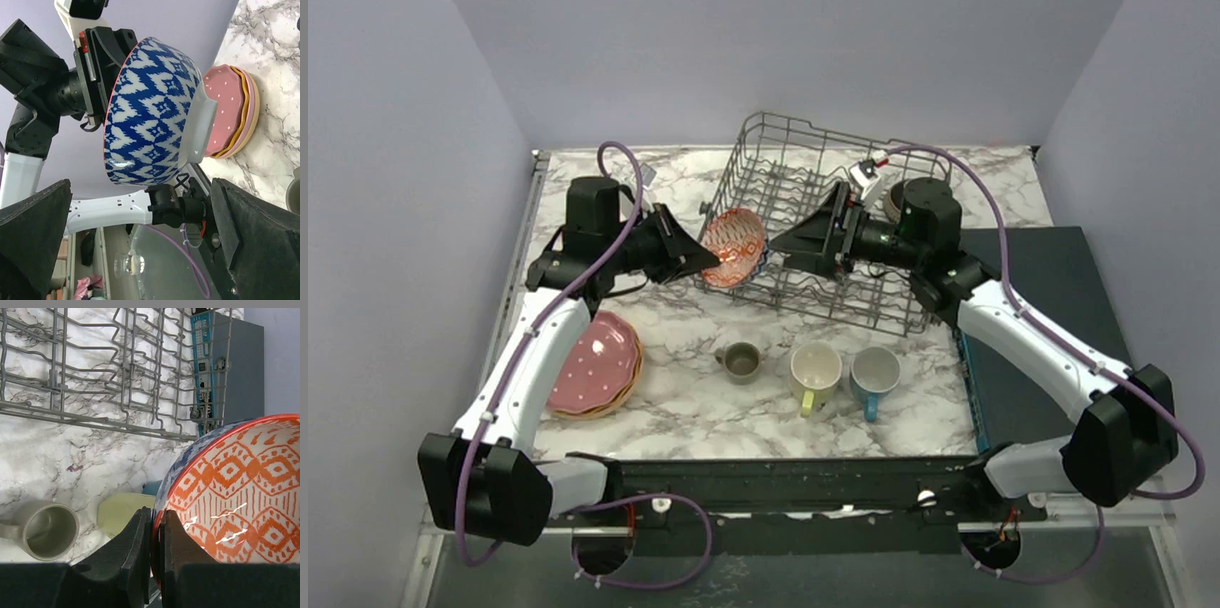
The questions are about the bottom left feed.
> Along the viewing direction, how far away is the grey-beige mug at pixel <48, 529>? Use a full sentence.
The estimated depth of the grey-beige mug at pixel <48, 529> from the camera is 13.8 inches.
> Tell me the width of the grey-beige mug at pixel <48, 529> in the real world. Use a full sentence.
The width of the grey-beige mug at pixel <48, 529> is 2.9 inches.
